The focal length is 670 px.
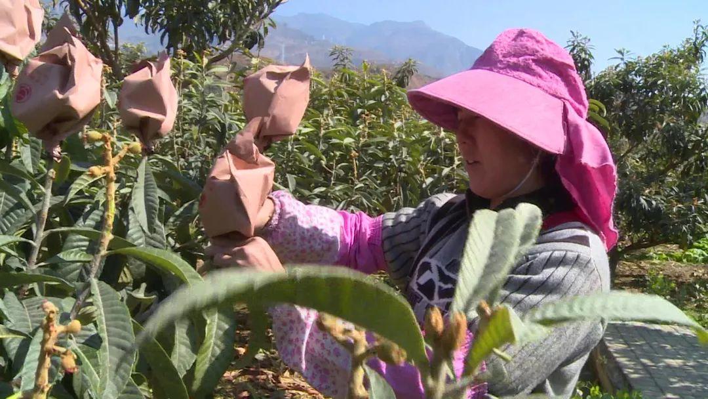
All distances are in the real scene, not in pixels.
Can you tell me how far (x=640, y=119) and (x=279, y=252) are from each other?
6622mm

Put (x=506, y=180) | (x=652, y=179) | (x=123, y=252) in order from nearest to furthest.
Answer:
1. (x=123, y=252)
2. (x=506, y=180)
3. (x=652, y=179)

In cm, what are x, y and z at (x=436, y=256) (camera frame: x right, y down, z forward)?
(18, 12, 145)

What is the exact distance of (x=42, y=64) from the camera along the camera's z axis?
1053 mm

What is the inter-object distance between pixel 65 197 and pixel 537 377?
3.17 feet

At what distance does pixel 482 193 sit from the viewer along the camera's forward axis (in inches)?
59.8

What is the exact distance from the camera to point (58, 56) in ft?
3.54

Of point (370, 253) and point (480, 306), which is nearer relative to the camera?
point (480, 306)

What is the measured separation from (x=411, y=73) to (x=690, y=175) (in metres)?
3.95

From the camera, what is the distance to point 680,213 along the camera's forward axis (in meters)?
6.88

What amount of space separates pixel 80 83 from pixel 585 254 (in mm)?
953

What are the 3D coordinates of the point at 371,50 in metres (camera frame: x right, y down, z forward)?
(1.85, -15.86, 71.31)

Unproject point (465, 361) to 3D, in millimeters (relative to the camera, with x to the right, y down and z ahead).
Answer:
(68, 99, 408)

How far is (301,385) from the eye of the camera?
3.11 m

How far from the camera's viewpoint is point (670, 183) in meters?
7.44

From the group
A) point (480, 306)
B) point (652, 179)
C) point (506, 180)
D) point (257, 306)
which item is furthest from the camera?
point (652, 179)

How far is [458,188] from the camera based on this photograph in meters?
2.56

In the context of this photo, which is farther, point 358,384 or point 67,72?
point 67,72

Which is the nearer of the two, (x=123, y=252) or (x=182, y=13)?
(x=123, y=252)

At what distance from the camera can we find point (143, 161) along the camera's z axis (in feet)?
4.18

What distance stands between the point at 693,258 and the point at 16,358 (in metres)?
10.6

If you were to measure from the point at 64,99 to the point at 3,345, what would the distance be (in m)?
0.43

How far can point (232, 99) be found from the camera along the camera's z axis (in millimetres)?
2723
